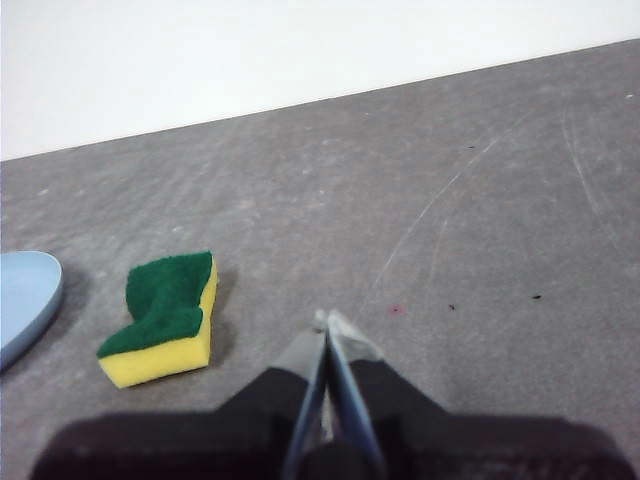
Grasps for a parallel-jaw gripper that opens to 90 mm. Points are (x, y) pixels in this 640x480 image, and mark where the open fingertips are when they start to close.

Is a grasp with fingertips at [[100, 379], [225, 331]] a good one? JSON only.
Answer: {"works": true}

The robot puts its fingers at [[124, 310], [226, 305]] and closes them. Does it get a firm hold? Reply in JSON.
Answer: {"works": true}

